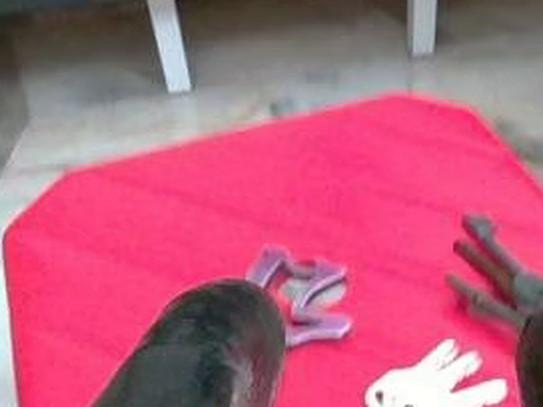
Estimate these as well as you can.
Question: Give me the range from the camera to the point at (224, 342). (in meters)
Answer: 0.076 m

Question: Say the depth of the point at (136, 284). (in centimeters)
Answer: 36.7 cm

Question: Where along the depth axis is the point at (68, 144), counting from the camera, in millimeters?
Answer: 1221 mm

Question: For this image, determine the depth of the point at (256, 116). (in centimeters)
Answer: 122.9 cm

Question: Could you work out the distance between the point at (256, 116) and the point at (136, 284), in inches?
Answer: 34.6 in

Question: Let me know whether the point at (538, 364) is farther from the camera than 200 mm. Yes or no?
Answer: no

